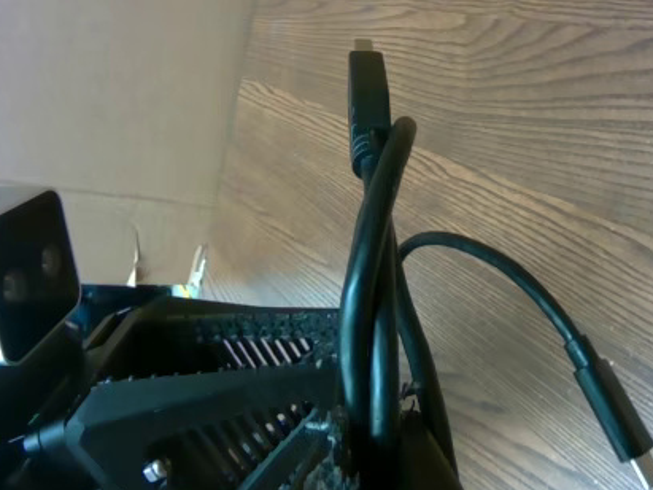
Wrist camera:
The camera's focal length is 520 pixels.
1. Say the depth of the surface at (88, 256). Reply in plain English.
The camera is separated from the surface at (88, 256) by 0.834 m.
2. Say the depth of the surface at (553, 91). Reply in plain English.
The camera is separated from the surface at (553, 91) by 0.360 m.
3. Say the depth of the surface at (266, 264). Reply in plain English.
The camera is separated from the surface at (266, 264) by 0.732 m.
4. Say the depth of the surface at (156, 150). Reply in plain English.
The camera is separated from the surface at (156, 150) by 0.825 m.
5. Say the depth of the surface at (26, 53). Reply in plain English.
The camera is separated from the surface at (26, 53) by 0.702 m.
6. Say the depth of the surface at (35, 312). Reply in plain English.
The camera is separated from the surface at (35, 312) by 0.162 m.
